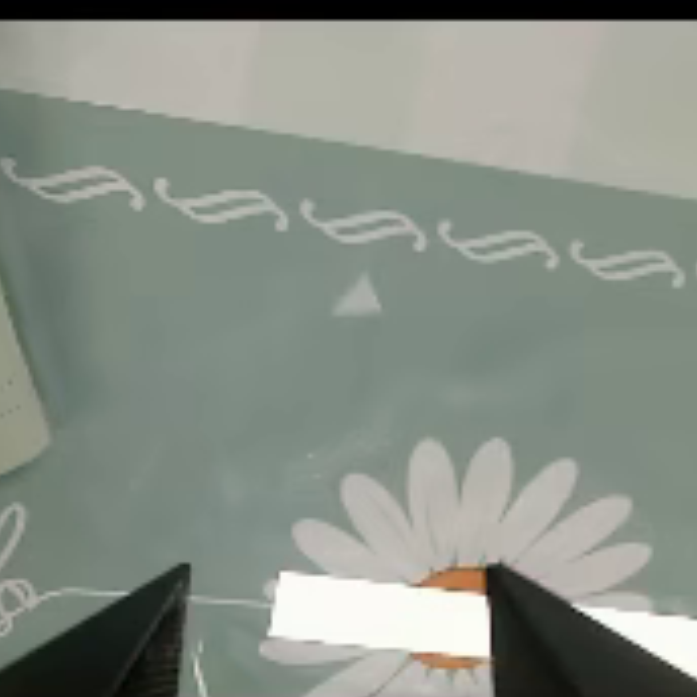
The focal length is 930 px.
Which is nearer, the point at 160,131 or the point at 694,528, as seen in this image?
the point at 160,131

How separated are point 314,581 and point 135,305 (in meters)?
0.097

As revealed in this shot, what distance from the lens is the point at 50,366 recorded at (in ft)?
0.781

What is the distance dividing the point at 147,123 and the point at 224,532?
113mm

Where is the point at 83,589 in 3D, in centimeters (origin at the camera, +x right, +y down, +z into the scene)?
(-7.7, 6.9, 26.2)

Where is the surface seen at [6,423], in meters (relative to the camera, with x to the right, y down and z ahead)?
(-0.089, 0.019, 0.239)

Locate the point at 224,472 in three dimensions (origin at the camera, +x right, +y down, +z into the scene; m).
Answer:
(-0.034, 0.034, 0.254)

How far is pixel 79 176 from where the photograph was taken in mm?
222

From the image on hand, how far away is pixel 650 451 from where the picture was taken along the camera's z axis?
26.5cm

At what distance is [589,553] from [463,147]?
12.6 centimetres

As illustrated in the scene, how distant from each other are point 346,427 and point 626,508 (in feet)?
0.287

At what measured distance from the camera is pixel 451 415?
255 millimetres

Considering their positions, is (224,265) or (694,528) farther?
(694,528)

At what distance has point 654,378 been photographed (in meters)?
0.258

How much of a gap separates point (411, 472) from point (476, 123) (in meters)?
0.095

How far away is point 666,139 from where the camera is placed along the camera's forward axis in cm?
23.6

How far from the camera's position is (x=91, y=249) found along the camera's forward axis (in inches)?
9.01

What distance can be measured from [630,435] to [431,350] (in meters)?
0.064

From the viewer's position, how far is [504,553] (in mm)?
272

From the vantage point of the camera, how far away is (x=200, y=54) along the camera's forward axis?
0.710 ft
